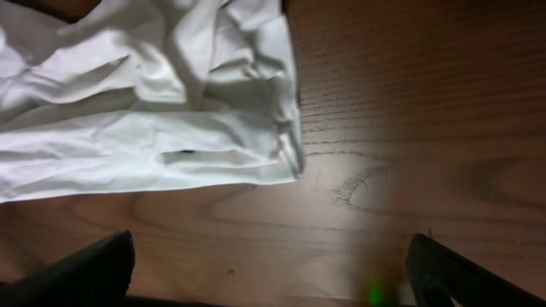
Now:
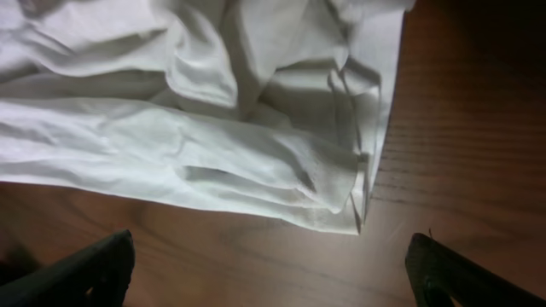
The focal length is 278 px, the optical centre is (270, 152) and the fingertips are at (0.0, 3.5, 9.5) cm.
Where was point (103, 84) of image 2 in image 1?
[91, 105]
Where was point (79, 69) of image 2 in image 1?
[71, 96]
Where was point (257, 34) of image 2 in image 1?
[190, 49]
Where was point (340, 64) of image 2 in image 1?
[250, 59]
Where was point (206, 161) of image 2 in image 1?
[174, 145]
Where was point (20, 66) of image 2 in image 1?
[23, 103]
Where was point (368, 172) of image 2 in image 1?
[293, 133]
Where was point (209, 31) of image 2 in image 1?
[156, 54]
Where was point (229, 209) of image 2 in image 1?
[205, 183]
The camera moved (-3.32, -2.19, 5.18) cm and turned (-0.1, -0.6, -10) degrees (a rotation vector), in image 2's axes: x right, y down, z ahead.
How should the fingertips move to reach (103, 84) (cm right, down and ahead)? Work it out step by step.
Same point in image 1: (91, 105)
Lens distortion: small, but the shift is too small to rely on once the turn is undone
Depth ≈ 16.8 cm
Right of the camera = (x - centre x) · depth / focal length = (103 - 270) · 16.8 / 278 = -10.1 cm
Down from the camera = (y - centre y) · depth / focal length = (84 - 152) · 16.8 / 278 = -4.1 cm
Offset = (right, down, depth) - fingertips = (-10.1, -4.1, 16.8) - (0.0, 3.5, 9.5) = (-10.1, -7.6, 7.3) cm
Between the fingers? no
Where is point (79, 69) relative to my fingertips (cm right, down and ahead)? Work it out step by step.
Same point in image 1: (71, 96)
Lens distortion: small
Without the rotation = (71, 96) rotated by (0.1, 0.6, 10) degrees = (88, 63)
Parallax in x = 88 - 79 = 9 px, too small to triangulate
Depth ≈ 16.4 cm
Right of the camera ≈ -11.4 cm
Down from the camera ≈ -5.0 cm
Offset = (right, down, depth) - fingertips = (-11.4, -5.0, 16.4) - (0.0, 3.5, 9.5) = (-11.4, -8.5, 6.9) cm
Between the fingers? no
